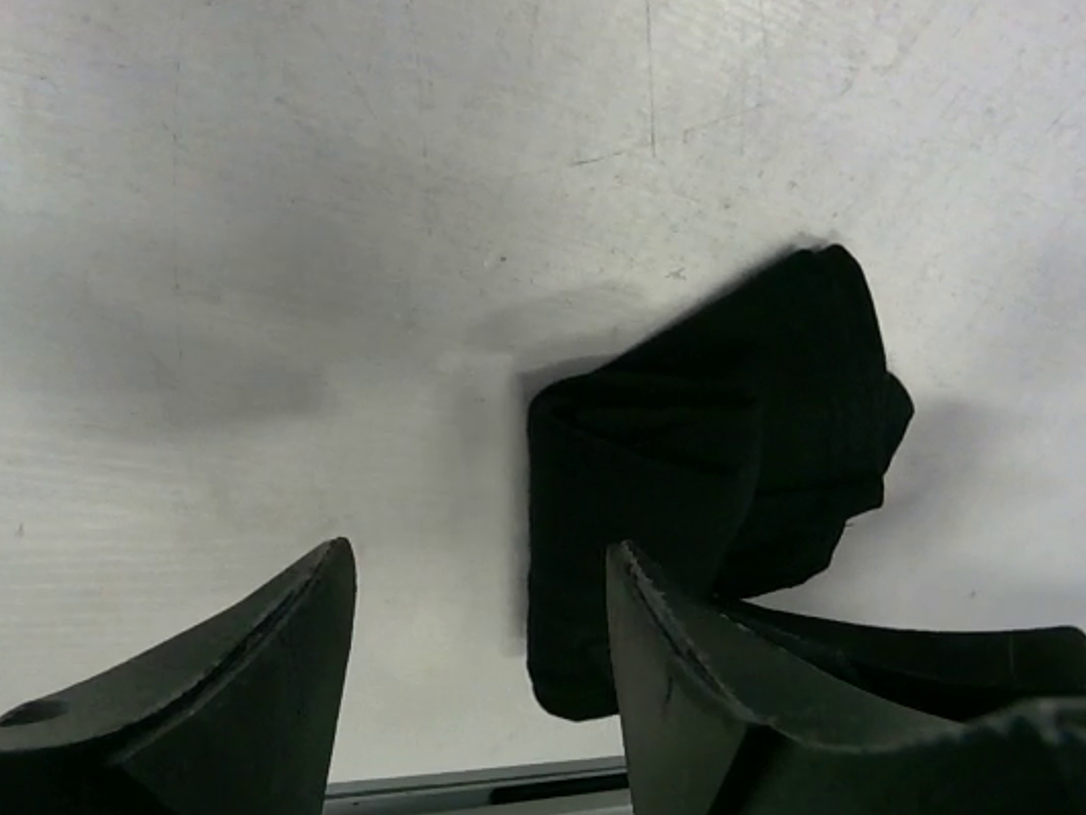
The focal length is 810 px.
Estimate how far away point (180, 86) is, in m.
0.134
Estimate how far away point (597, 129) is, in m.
0.165
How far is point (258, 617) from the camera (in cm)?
10.3
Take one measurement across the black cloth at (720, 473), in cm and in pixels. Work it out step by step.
Actual size ≈ 12.6 cm
Opposite edges: (529, 578), (895, 378)
Size in pixels = √((895 − 529)² + (578 − 378)²) = 417 px
